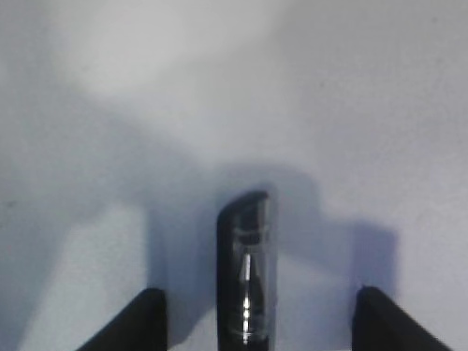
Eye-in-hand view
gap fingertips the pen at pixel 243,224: 3.0 cm
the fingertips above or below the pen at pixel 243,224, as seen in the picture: below
